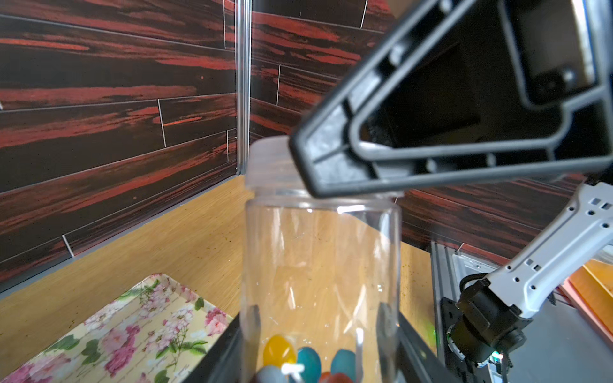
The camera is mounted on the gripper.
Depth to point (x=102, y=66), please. 384 mm
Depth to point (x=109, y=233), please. 480 mm
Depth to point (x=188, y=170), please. 625 mm
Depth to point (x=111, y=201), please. 463 mm
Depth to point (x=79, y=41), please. 348 mm
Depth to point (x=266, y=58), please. 656 mm
